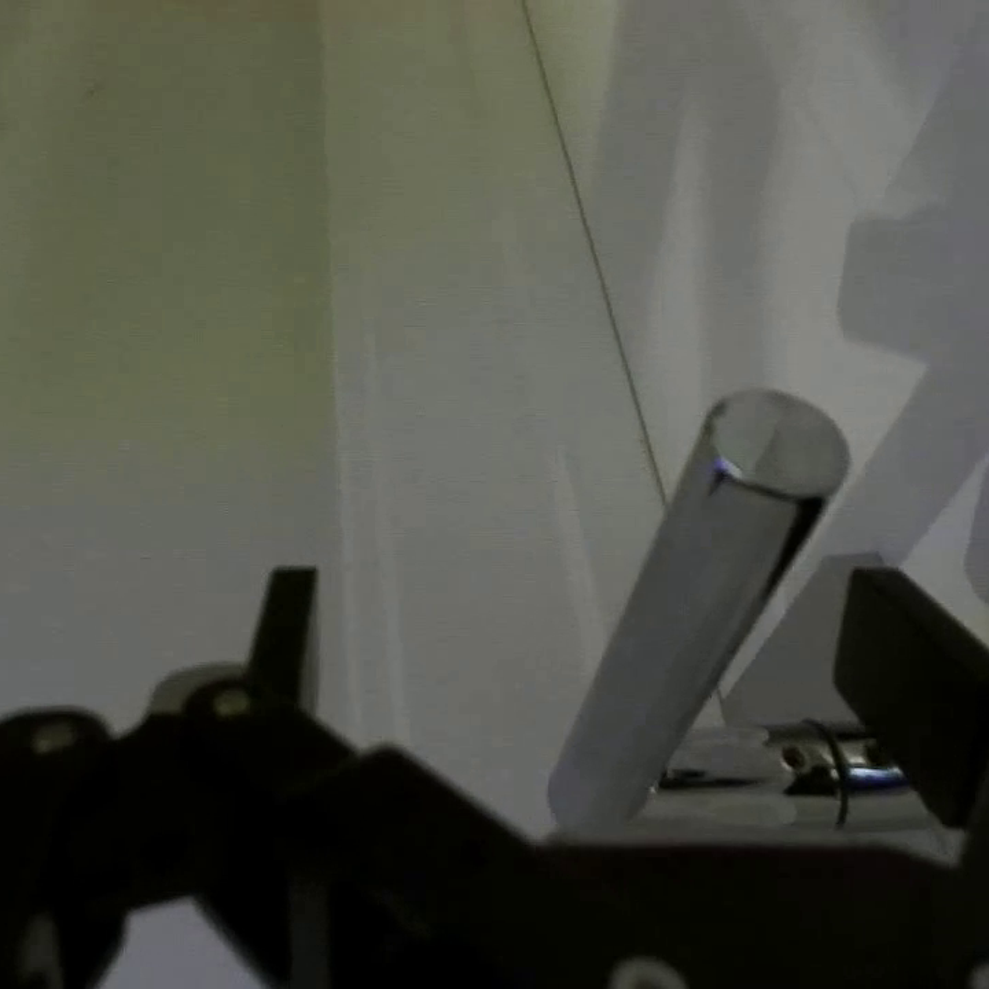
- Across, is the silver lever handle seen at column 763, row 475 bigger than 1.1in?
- no
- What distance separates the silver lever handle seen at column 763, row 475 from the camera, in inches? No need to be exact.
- 5in
